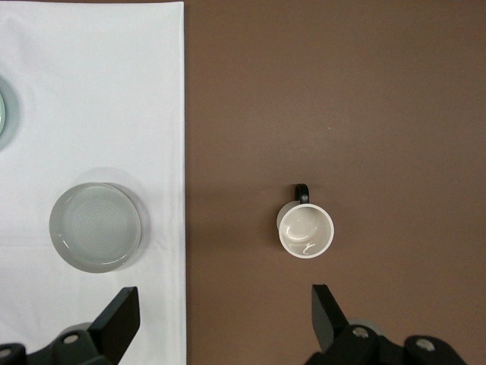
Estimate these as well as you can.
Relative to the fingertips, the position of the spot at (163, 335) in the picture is lower.
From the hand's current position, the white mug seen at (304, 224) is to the right.
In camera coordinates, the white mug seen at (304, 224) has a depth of 59.1 centimeters.
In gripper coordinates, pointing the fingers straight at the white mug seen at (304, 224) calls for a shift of 13.5 centimeters to the right and 7.2 centimeters down.
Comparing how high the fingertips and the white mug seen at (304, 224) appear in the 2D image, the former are lower.
